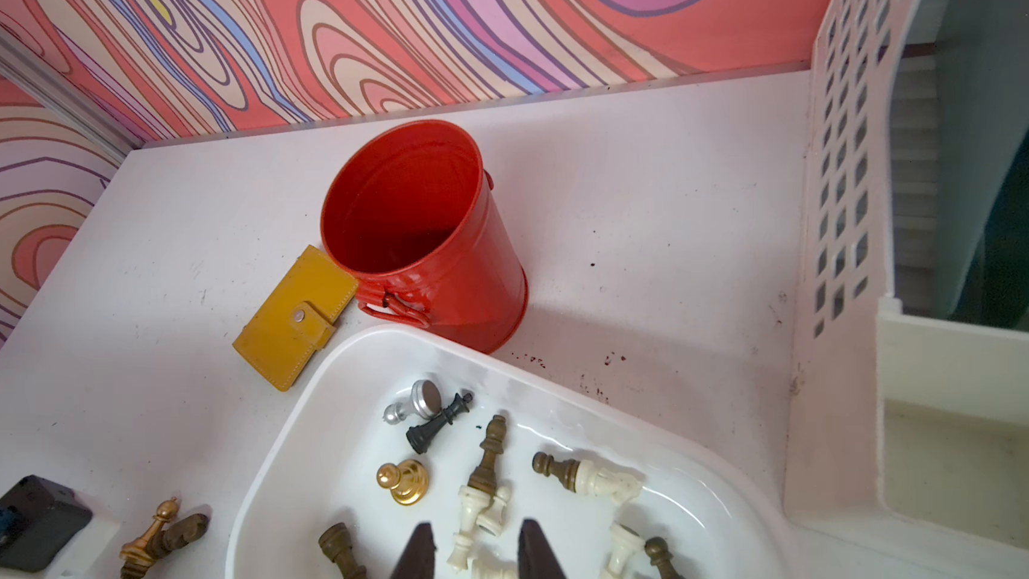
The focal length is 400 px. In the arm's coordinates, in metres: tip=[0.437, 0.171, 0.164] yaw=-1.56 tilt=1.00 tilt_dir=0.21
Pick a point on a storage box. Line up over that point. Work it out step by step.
Storage box: pixel (307, 471)
Going straight down, the gripper lands at: (561, 548)
Error right in the picture ~ -0.151 m
Error up in the picture ~ 0.039 m
Picture right, in the arm's axes = (cos(yaw), sin(yaw)) = (cos(-1.56), sin(-1.56)) = (0.011, -1.000)
Picture up, in the arm's axes = (-sin(yaw), cos(yaw)) = (1.000, 0.011)
Move = error right * picture right + error up * picture up = -0.151 * (0.011, -1.000) + 0.039 * (1.000, 0.011) = (0.037, 0.151) m
Goal = tip + move = (0.437, 0.171) + (0.037, 0.151) = (0.474, 0.322) m
Distance to move = sqrt(0.037**2 + 0.151**2) = 0.155 m
Lined up to begin with (within 0.02 m)? 0.155 >= 0.02, so no
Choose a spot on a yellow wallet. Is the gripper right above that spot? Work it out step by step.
Yellow wallet: pixel (296, 319)
Going straight down, the gripper lands at: (561, 548)
Error right in the picture ~ -0.202 m
Error up in the picture ~ 0.155 m
Picture right, in the arm's axes = (cos(yaw), sin(yaw)) = (cos(-1.56), sin(-1.56)) = (0.011, -1.000)
Picture up, in the arm's axes = (-sin(yaw), cos(yaw)) = (1.000, 0.011)
Move = error right * picture right + error up * picture up = -0.202 * (0.011, -1.000) + 0.155 * (1.000, 0.011) = (0.153, 0.204) m
Goal = tip + move = (0.437, 0.171) + (0.153, 0.204) = (0.590, 0.375) m
Distance to move = sqrt(0.153**2 + 0.204**2) = 0.255 m
Lined up (within 0.02 m)? 0.255 >= 0.02, so no
